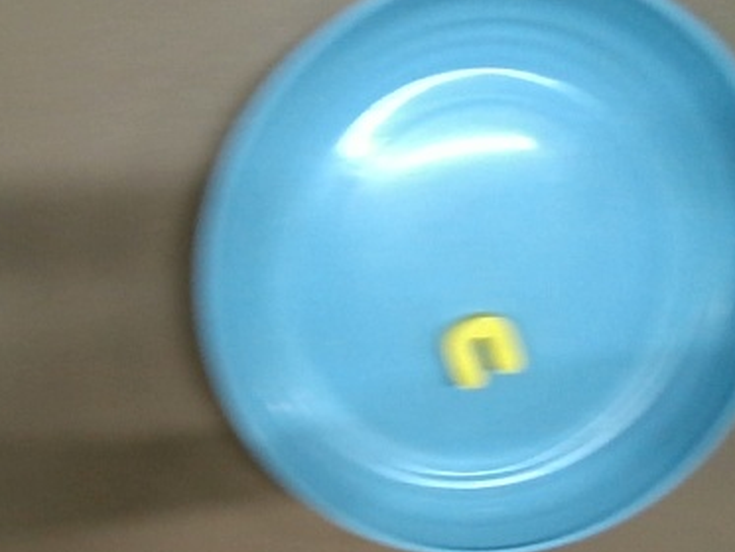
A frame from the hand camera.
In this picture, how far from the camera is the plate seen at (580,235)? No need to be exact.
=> ~28 cm
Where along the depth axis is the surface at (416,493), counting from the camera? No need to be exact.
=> ~28 cm
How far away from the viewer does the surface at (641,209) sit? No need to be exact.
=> ~28 cm
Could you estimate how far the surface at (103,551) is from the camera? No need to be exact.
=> ~27 cm
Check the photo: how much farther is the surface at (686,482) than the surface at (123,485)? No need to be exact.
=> ~4 cm
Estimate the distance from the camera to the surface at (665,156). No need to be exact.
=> ~28 cm
